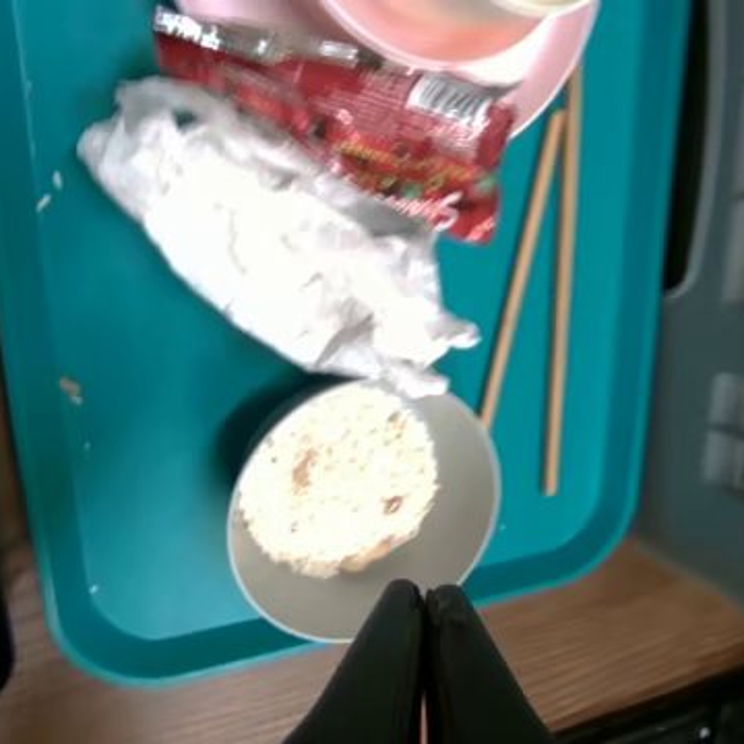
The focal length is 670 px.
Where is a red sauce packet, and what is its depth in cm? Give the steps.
Pixel: (408, 131)
Edge pixels: (157, 58), (496, 171)
Size in pixels = √((496 − 157)² + (171 − 58)²) = 357 px
Actual size ≈ 12.8 cm
Distance from the camera = focal length × actual size ÷ size in pixels = 670 × 12.8 ÷ 357 = 24.0 cm
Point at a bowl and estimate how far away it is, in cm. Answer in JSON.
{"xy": [321, 608], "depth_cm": 30.2}
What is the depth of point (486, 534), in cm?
30.9
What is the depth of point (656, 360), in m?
0.38
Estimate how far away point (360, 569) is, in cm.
32.1
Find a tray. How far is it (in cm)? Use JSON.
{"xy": [145, 385], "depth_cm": 27.7}
